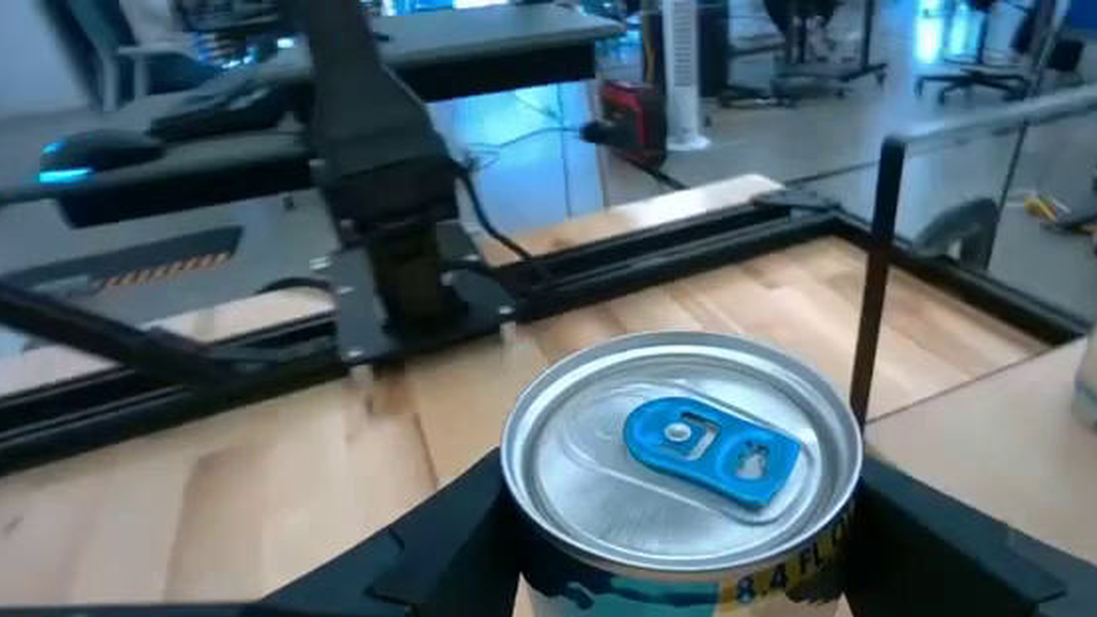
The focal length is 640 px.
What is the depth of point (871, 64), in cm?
436.1
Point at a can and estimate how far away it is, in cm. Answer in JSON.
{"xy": [683, 518], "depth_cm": 8.5}
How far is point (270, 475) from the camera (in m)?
0.379
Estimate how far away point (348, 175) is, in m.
0.390
